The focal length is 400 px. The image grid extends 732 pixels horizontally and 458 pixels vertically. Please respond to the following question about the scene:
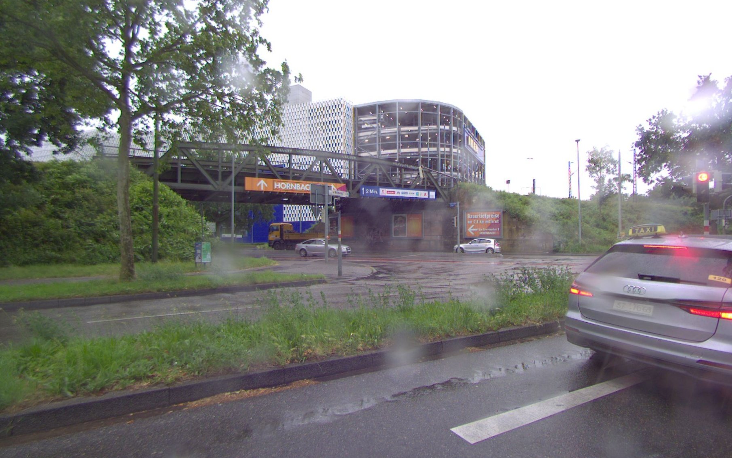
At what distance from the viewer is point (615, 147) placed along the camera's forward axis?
39992 mm

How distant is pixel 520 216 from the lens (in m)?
39.1

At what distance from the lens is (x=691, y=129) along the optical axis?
52949 mm

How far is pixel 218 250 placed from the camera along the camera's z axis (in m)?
24.5

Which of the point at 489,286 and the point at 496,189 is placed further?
the point at 496,189

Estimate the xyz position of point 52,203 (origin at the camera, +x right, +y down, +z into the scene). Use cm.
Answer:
(-1757, -138, 2256)

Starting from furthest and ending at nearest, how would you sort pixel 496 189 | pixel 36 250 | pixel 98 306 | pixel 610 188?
pixel 610 188 → pixel 496 189 → pixel 36 250 → pixel 98 306

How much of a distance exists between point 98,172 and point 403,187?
25073mm

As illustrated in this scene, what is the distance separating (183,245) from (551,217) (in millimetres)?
34400

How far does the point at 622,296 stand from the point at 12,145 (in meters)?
26.4

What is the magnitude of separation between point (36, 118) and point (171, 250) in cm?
790

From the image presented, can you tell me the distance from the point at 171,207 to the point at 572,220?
120ft

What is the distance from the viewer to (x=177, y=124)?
53.2 feet

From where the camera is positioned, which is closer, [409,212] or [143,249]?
[143,249]

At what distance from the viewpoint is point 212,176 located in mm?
32291

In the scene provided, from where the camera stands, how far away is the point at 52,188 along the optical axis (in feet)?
75.9

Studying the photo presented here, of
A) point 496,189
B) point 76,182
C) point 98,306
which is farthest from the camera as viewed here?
point 496,189

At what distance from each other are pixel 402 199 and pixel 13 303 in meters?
38.1

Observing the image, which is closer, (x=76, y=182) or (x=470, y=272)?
(x=470, y=272)

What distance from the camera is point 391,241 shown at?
44.8 metres

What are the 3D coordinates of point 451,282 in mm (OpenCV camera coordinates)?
(2607, 1572, 12045)

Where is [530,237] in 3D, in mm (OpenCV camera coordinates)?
(16043, 747, 38450)

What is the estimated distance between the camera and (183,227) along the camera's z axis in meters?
24.1
